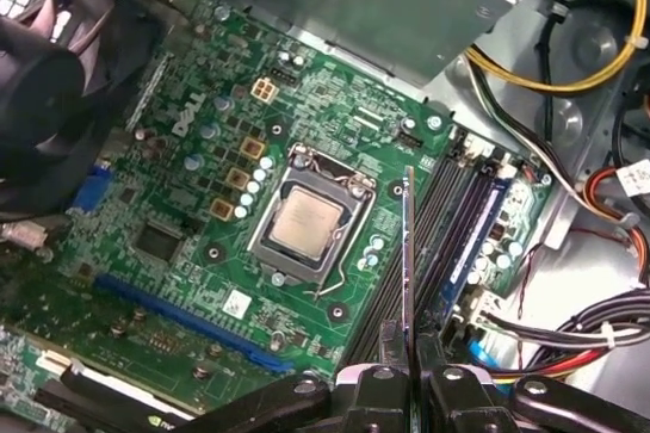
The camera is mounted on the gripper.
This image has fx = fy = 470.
Is the black fan or is the green motherboard located at 264,138 the farther one from the camera? Looks like the green motherboard.
I'd like to know the width of the processor socket located at 322,200. About 4.9 centimetres.
distance camera the processor socket located at 322,200 That's 25.8 centimetres.
